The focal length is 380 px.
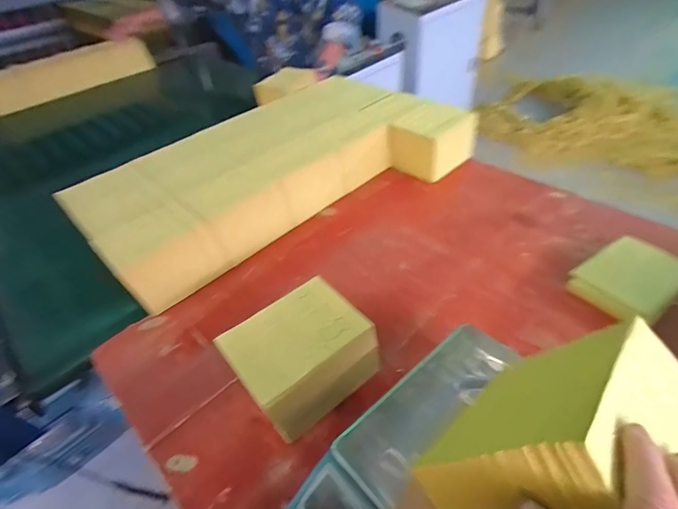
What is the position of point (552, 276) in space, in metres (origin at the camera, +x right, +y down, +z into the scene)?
(0.374, 0.039, 0.671)

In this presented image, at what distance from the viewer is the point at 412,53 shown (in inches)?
88.79

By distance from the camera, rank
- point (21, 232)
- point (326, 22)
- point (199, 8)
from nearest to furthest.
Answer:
1. point (21, 232)
2. point (326, 22)
3. point (199, 8)

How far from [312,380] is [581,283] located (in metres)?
0.47

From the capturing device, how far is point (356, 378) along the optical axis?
1.723 ft

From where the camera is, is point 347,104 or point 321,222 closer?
point 321,222

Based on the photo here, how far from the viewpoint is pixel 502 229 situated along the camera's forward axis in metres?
0.76

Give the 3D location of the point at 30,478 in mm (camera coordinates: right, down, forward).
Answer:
(-814, 590, 1007)

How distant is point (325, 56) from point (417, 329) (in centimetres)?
121.4

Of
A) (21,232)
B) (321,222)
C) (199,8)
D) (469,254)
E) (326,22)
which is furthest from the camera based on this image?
(199,8)

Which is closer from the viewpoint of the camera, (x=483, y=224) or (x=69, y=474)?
(x=483, y=224)

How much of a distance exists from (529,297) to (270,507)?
498mm

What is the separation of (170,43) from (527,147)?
2.19m

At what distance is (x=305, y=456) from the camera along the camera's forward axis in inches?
18.92

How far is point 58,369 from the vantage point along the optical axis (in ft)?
2.00

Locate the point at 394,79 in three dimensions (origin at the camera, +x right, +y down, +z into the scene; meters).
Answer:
(0.329, -1.030, 2.251)

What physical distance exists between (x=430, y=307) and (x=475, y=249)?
17.3cm

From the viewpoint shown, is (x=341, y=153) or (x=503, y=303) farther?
(x=341, y=153)

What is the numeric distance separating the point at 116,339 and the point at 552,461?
2.109 feet

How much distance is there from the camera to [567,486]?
0.20 meters

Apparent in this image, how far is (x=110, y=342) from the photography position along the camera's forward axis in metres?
0.62

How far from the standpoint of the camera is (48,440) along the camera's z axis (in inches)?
39.73

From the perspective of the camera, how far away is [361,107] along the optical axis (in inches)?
39.22
